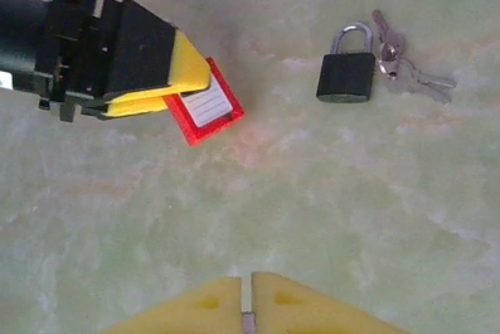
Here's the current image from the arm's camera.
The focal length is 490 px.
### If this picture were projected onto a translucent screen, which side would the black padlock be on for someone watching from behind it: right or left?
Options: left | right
left

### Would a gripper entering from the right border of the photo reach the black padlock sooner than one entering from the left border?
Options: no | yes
yes

